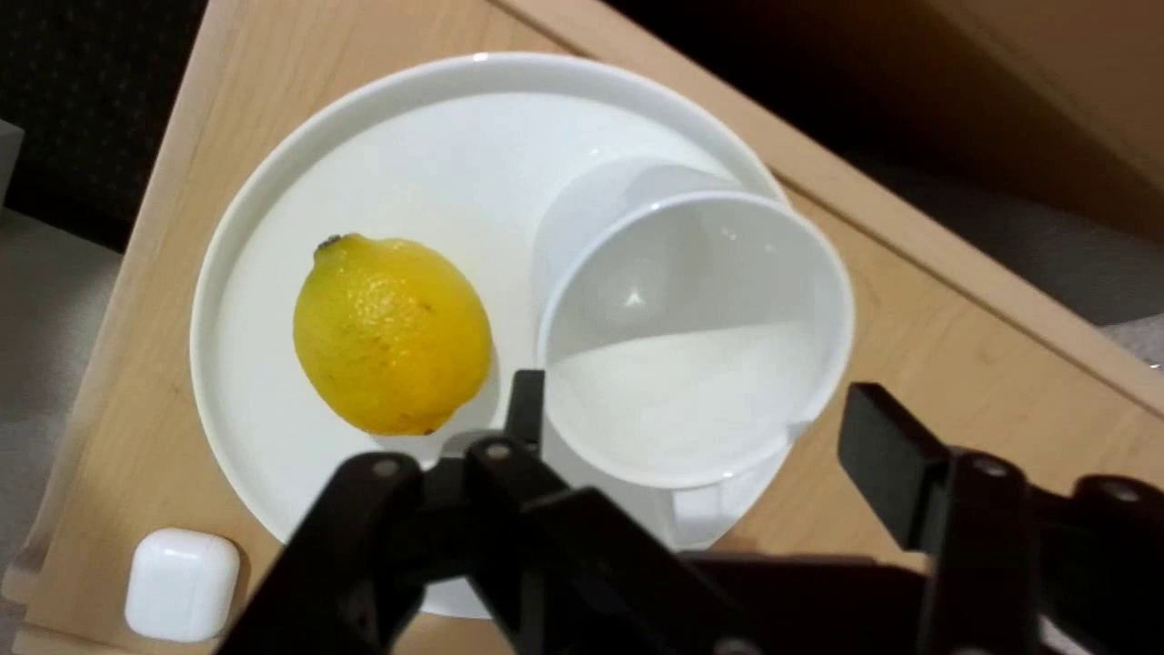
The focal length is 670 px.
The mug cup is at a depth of 26.0 cm.
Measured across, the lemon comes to 6.7 cm.
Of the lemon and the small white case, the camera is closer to the lemon.
